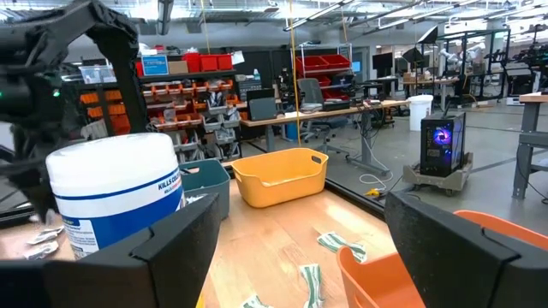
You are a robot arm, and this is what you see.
Operator: Pushing the computer tower away from the green-striped packet @ (x=330, y=239): right or left, camera view?
Robot: Right
Operator: One statement says the computer tower is right of the image centre; another says it is left. Which should be rejected, the first or the second?
Robot: The second
Operator: If y coordinates were measured upward from the bottom edge of the photo, which of the green-striped packet @ (x=330, y=239) or the computer tower would have the larger y?
Robot: The computer tower
Operator: To focus on the computer tower instead of the green-striped packet @ (x=330, y=239), should a photographer set the lens nearer or farther?
Robot: Farther
